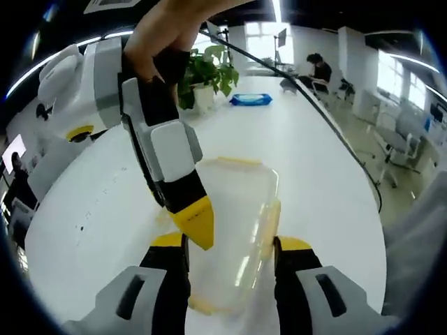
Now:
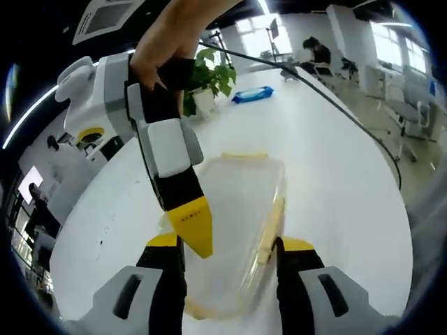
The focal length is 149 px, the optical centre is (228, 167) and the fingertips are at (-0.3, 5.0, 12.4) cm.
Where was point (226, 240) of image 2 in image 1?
[222, 237]
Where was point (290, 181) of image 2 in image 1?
[281, 190]
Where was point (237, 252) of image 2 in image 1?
[234, 250]
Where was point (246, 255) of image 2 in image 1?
[243, 253]
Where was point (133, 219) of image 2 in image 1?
[119, 207]
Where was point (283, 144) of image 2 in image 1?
[278, 154]
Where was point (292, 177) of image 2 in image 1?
[283, 187]
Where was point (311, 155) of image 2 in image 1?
[302, 169]
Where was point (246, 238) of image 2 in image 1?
[242, 237]
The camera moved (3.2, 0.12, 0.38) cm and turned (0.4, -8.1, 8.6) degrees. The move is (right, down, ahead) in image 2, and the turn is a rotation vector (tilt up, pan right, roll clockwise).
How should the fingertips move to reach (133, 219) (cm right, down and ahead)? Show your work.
In image 1: (119, 207)
Lens distortion: too large to triangulate
Estimated depth ≈ 26.2 cm
Right of the camera ≈ -20.9 cm
Down from the camera ≈ 11.5 cm
Offset = (right, down, depth) - fingertips = (-20.9, 11.5, 26.2) - (-0.3, 5.0, 12.4) = (-20.6, 6.5, 13.8) cm
Would the fingertips close on that exact spot? no
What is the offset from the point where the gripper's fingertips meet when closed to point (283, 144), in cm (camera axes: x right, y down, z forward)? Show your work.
In image 1: (278, 154)
Lens distortion: too large to triangulate
Estimated depth ≈ 29.1 cm
Right of the camera ≈ 11.6 cm
Down from the camera ≈ -4.8 cm
Offset = (right, down, depth) - fingertips = (11.6, -4.8, 29.1) - (-0.3, 5.0, 12.4) = (11.9, -9.8, 16.7) cm
Would the fingertips close on that exact spot? no
